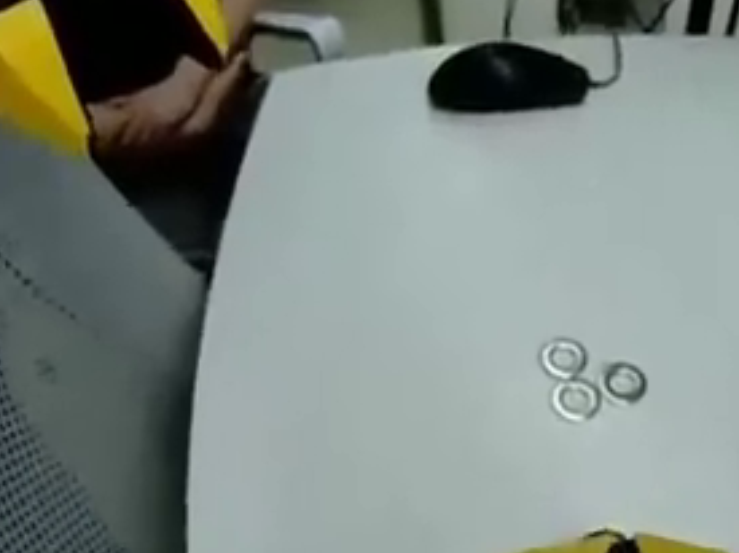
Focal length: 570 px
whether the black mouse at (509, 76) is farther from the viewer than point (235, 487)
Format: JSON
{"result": true}
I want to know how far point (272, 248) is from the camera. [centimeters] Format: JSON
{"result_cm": 30.8}
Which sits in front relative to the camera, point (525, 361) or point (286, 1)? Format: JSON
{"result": "point (525, 361)"}
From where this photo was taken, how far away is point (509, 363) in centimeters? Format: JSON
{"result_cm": 22.5}
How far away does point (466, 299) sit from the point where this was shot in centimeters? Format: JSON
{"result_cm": 25.5}
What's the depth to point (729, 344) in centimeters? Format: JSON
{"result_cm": 20.5}
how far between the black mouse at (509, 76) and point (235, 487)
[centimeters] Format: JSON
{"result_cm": 29.6}
